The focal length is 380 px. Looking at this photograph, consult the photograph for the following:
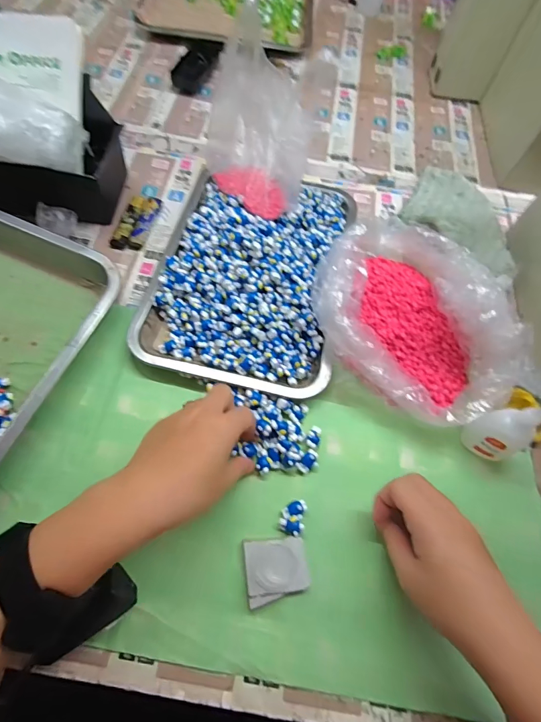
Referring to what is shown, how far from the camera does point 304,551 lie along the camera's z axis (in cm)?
32.3

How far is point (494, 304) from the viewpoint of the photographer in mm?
355

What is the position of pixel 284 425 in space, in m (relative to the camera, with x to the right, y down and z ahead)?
(0.013, 0.060, 0.356)

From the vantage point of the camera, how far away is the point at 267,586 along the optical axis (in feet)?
1.003

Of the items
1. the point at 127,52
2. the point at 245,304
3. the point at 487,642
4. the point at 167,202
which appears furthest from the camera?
the point at 127,52

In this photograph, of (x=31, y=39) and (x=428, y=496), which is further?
(x=31, y=39)

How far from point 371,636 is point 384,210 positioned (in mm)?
488

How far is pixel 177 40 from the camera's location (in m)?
0.661

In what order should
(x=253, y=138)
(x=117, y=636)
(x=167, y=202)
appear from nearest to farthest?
(x=117, y=636) → (x=253, y=138) → (x=167, y=202)

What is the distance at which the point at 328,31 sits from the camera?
73.9 centimetres

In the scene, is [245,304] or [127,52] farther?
[127,52]

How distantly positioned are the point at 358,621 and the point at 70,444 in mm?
291

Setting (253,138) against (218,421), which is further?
(253,138)

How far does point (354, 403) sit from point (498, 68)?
611 millimetres

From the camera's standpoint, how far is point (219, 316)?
40.4 centimetres

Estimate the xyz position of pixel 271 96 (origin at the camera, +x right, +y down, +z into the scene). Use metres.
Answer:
(0.001, -0.299, 0.434)

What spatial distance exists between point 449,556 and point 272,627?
0.479 ft

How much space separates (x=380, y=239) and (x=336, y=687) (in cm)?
43.6

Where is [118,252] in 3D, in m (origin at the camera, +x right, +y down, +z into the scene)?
(-0.183, -0.131, 0.457)

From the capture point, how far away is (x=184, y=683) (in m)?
0.281

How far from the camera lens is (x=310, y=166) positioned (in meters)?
0.556

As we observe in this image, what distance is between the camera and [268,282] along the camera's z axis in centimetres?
41.2

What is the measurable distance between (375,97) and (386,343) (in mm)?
496
